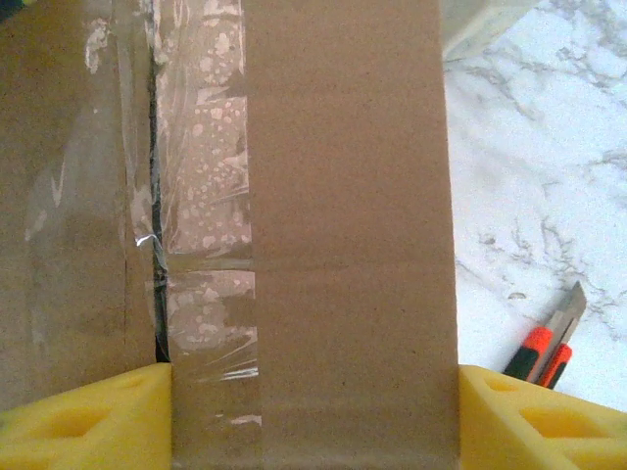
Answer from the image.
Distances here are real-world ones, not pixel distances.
Euclidean the point at 595,394–the point at 513,445:
297 millimetres
viewer distance to the point at 190,439:
84 millimetres
the point at 131,393 depth value:
75 millimetres
distance from camera to the point at 263,310:
84 millimetres
the point at 319,206 depth (from camera):
85 millimetres
